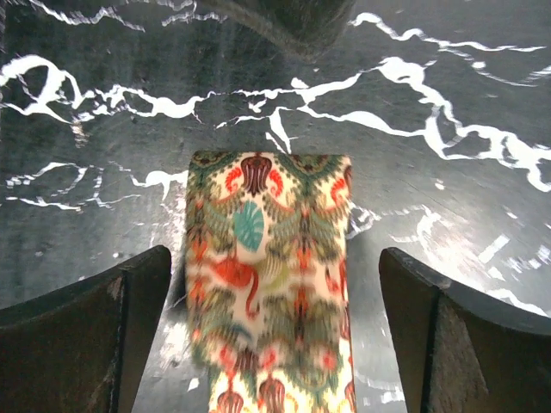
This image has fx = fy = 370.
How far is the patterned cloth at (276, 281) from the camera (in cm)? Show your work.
True size ~ 5.6 cm
Endpoints: (187, 283), (345, 280)
Size in pixels = sqrt((345 - 187)**2 + (283 - 280)**2) = 158 px
Distance = focal length * true size / size in pixels = 370 * 5.6 / 158 = 13.1 cm
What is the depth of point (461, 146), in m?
0.18
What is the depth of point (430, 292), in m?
0.10
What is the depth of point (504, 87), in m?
0.18
